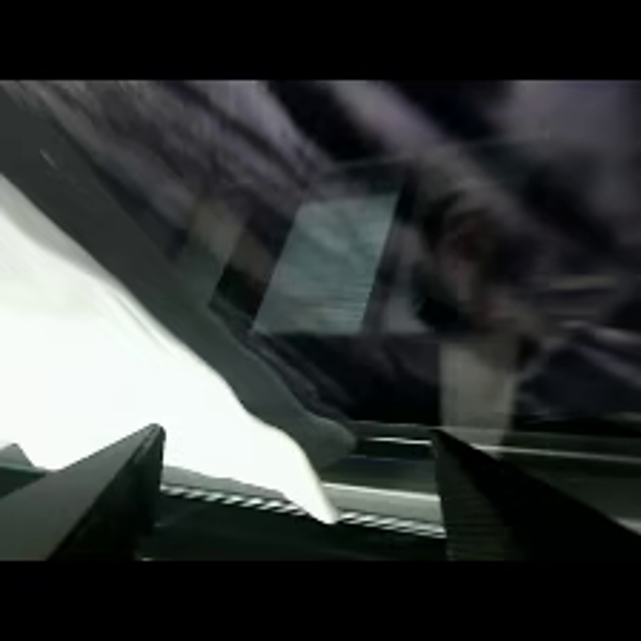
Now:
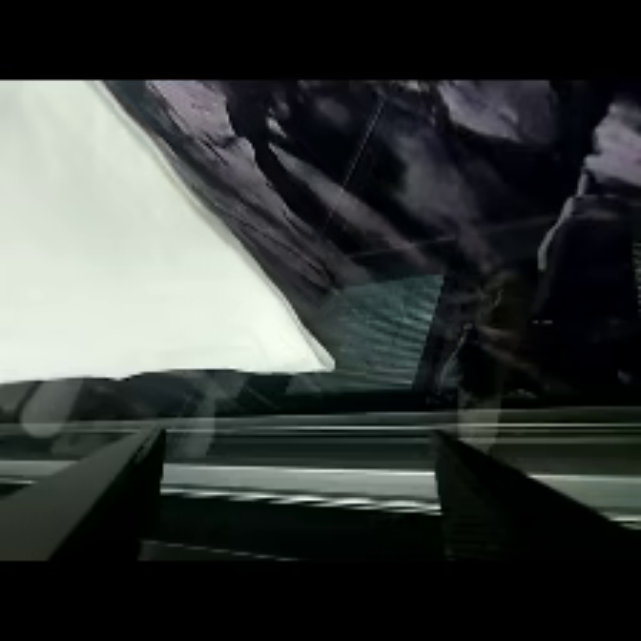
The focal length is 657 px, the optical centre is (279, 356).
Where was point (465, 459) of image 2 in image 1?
on the gripper
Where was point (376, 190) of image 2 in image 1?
[474, 93]
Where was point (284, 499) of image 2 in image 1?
[256, 500]
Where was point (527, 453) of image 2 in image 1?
[606, 483]
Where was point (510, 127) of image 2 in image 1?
out of view
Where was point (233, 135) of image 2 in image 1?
out of view
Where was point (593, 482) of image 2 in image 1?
out of view
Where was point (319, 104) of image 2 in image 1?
out of view
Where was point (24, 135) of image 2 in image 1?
out of view
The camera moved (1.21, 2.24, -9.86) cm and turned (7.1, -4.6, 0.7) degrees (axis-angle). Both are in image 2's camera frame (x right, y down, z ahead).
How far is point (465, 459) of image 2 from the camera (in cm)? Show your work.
Match in image 1: it moves with the camera, so can't triangulate
Depth by eye ~ 10.3 cm
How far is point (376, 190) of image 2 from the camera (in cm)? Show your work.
Match in image 1: (474, 93)
Lens distortion: small
Without the rotation = (474, 93) rotated by (-7.1, 4.6, -0.7) degrees = (521, 175)
Parallax in x = 521 - 376 = 145 px
Pixels from centre = 521 - 279 = 242 px
Depth = (focal length * move right - pixels from centre * move ahead) / parallax = (657 * 1.21 - 242 * (-9.86)) / 145 = (794.97 - (-2386.12)) / 145 = 3181.09 / 145 = 21.9 cm
